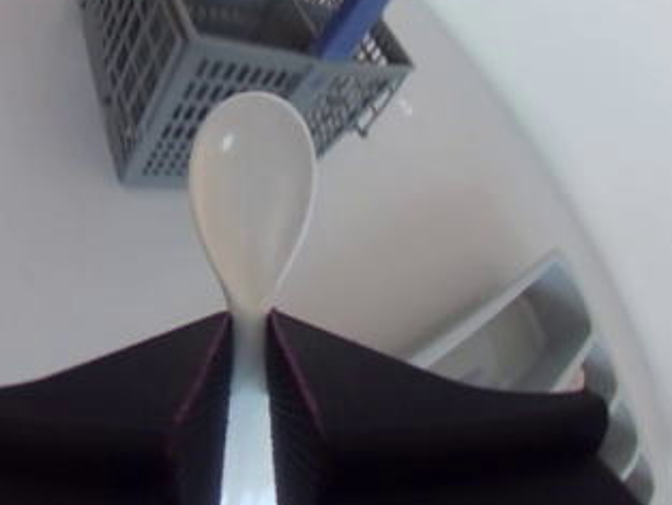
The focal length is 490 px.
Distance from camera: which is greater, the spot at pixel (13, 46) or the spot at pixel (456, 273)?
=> the spot at pixel (456, 273)
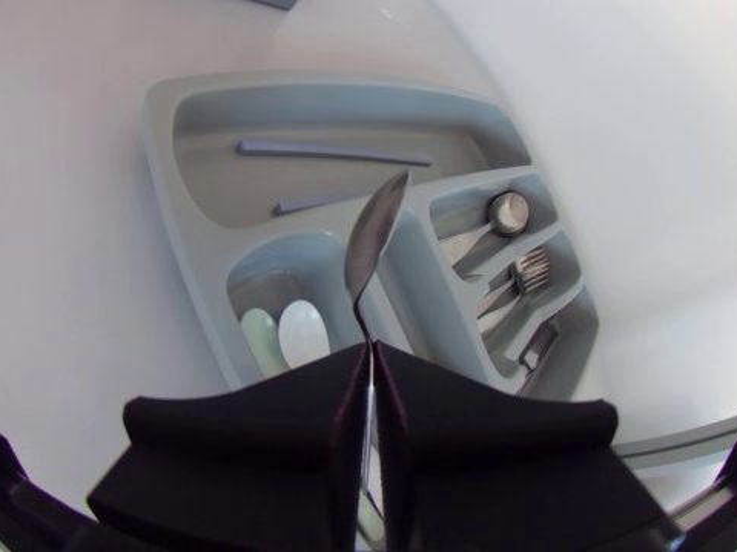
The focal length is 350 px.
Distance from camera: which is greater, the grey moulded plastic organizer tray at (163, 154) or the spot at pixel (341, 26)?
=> the spot at pixel (341, 26)
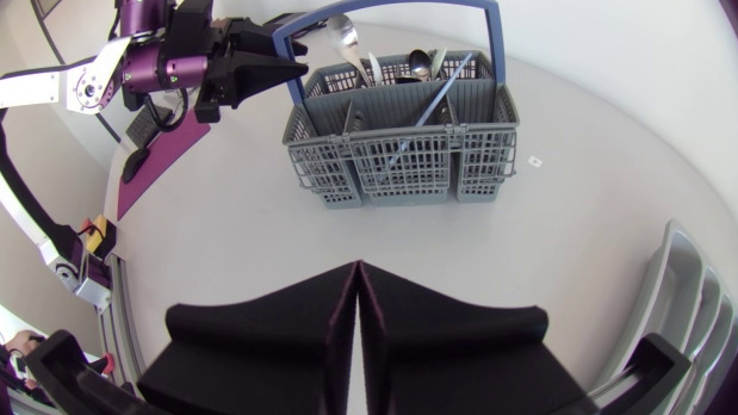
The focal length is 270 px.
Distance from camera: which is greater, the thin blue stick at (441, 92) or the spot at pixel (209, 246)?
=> the spot at pixel (209, 246)
